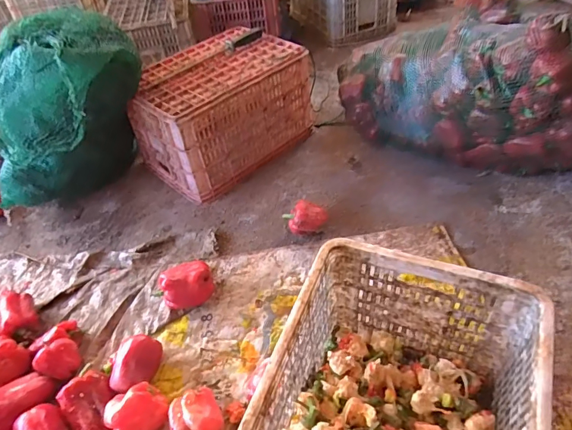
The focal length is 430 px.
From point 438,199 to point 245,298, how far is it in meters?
0.612

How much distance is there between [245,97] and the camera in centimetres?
121.0

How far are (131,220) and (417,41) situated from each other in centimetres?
101.0

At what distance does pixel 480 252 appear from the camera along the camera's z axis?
1.057 meters

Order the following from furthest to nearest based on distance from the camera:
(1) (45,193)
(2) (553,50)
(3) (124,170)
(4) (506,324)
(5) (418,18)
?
1. (5) (418,18)
2. (3) (124,170)
3. (1) (45,193)
4. (2) (553,50)
5. (4) (506,324)

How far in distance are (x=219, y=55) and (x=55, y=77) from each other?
487 mm

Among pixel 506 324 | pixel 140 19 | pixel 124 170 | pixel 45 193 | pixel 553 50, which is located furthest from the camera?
pixel 140 19

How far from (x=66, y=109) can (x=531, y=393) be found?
1112 mm

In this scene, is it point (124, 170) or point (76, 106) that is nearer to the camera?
point (76, 106)

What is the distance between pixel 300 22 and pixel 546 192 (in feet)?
5.134

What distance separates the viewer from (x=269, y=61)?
4.215ft

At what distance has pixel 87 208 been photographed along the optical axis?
4.250ft

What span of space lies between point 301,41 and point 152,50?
85.9 centimetres

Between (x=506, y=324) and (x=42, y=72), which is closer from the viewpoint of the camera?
(x=506, y=324)

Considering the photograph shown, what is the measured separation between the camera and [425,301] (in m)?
0.752

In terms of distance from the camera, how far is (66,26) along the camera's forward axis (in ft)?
3.642

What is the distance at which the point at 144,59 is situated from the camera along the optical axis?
5.609 ft

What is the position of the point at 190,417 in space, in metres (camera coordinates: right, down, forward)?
(-0.168, 0.357, 0.756)

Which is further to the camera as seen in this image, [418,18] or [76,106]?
[418,18]

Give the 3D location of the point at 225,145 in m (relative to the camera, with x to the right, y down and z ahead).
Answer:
(-0.174, -0.202, 1.238)

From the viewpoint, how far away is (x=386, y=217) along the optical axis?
46.27 inches

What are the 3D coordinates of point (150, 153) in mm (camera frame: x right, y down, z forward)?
(-429, -195, 1354)

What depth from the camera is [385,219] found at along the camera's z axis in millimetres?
1172
